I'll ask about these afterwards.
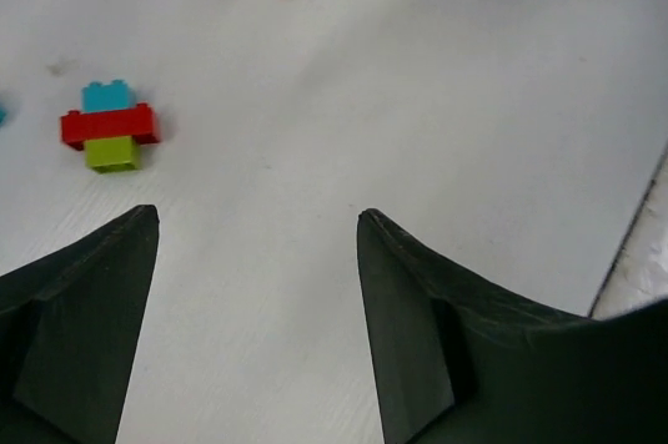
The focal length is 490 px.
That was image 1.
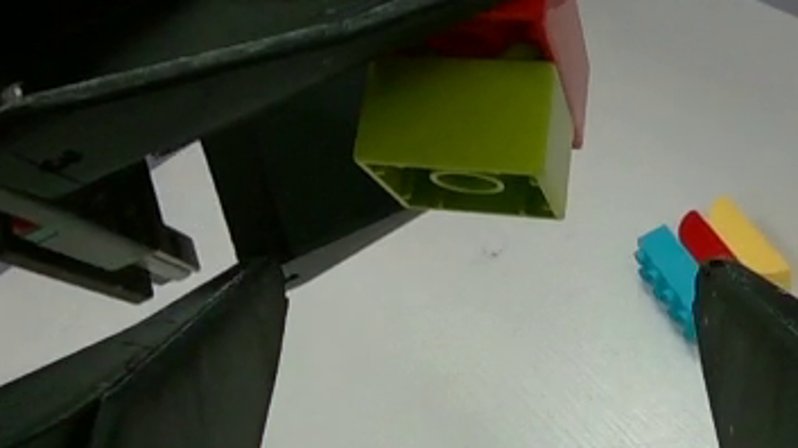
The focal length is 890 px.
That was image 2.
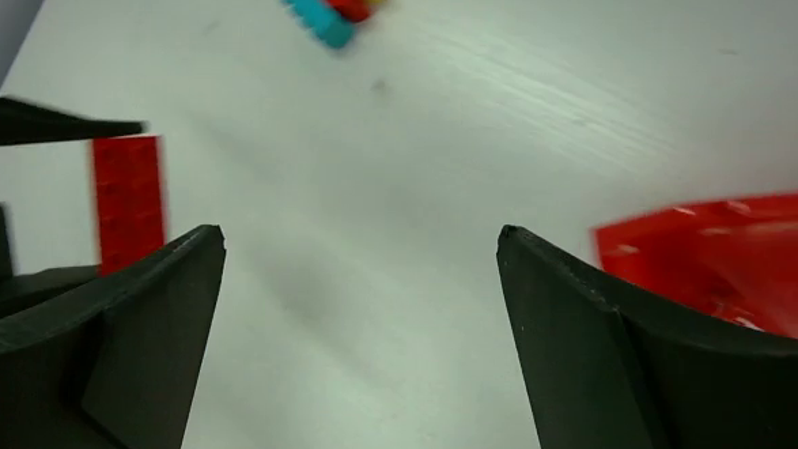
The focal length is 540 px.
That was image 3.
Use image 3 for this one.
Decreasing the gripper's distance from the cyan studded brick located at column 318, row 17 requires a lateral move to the left.
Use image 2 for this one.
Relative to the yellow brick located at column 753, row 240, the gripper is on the left.
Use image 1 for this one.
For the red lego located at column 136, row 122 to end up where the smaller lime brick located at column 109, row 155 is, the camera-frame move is 0.017 meters left, 0.022 meters down and 0.005 meters back.
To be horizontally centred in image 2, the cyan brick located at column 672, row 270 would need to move left.
